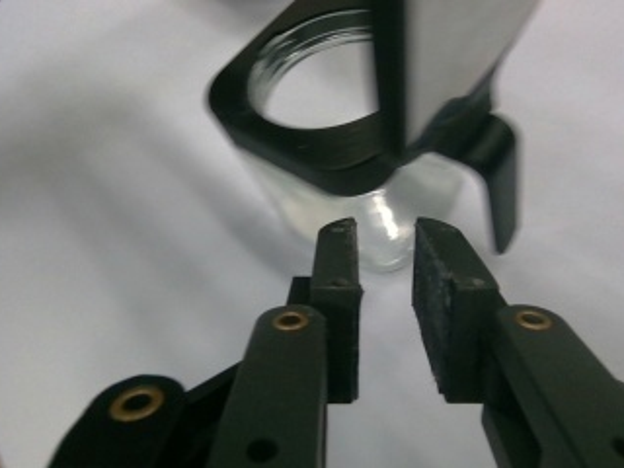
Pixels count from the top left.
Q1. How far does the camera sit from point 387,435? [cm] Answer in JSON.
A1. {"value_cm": 15.5}

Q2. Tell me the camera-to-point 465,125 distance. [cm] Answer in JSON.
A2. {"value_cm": 11.7}

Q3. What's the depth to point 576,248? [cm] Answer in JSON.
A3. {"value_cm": 16.4}

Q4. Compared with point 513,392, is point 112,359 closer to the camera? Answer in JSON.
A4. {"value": false}

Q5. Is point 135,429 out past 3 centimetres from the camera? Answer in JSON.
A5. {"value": true}

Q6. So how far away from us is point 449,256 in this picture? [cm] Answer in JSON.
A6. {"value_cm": 8.5}

